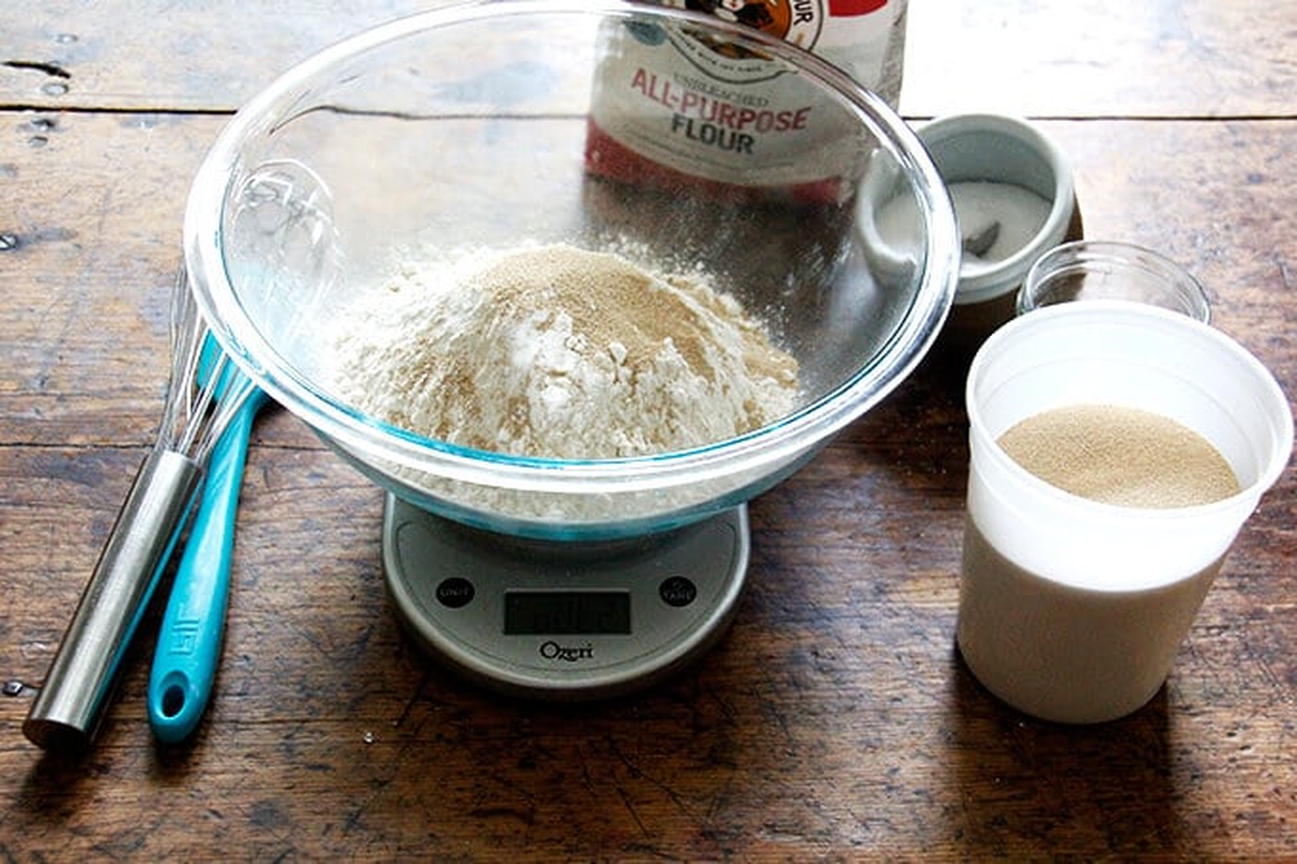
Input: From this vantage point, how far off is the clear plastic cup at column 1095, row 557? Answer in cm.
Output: ~85.2 cm
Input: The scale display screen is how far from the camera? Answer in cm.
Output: ~91.4 cm
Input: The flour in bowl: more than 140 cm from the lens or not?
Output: No
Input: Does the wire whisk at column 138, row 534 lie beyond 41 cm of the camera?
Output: Yes
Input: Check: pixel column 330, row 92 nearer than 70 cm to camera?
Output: No
